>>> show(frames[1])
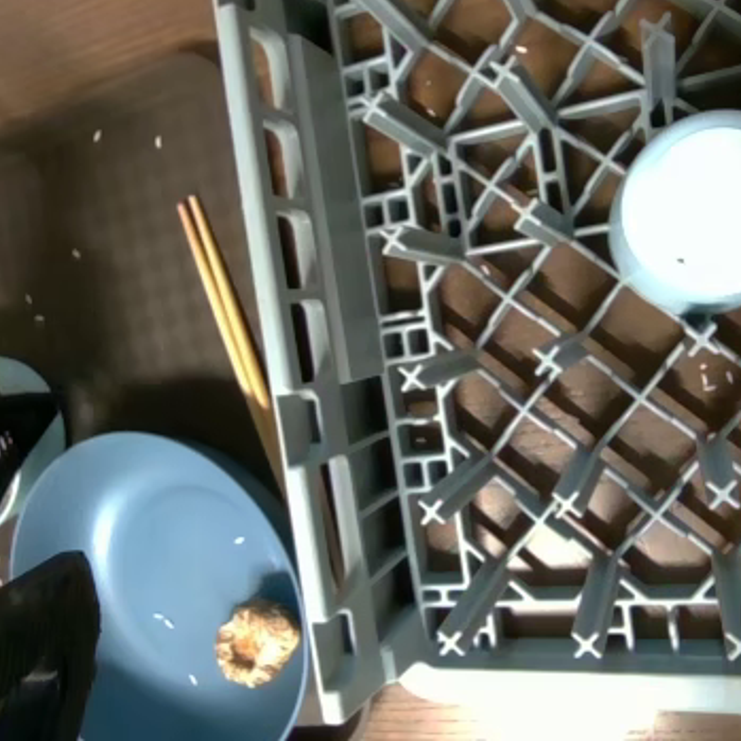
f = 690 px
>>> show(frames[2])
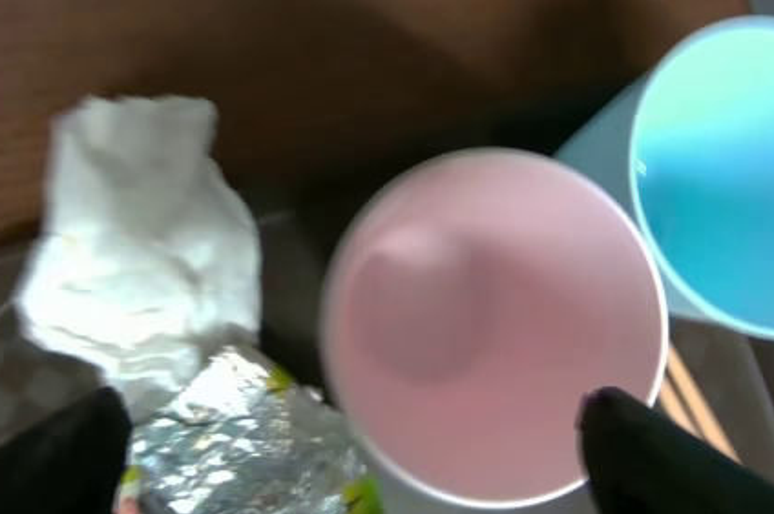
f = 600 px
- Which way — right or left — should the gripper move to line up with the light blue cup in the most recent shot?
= right
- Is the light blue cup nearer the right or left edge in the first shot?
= right
